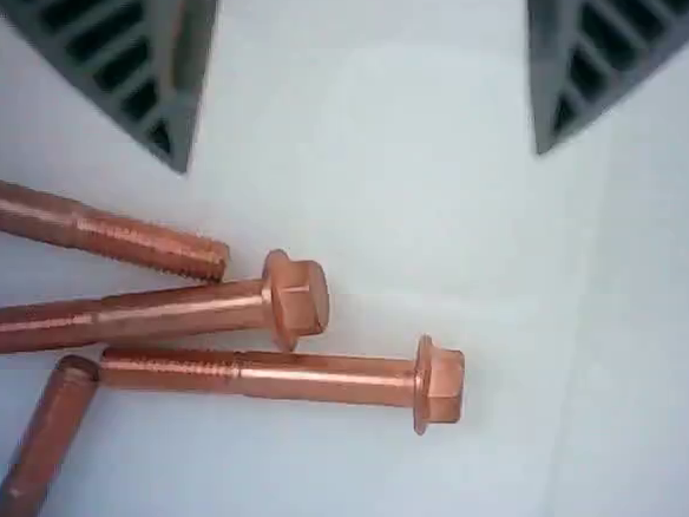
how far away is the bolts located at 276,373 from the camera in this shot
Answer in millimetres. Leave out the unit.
195
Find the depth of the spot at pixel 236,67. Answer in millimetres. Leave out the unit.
237
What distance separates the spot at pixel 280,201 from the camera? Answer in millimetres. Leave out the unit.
232
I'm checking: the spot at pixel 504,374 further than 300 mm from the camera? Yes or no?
no
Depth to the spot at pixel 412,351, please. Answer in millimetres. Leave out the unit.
224
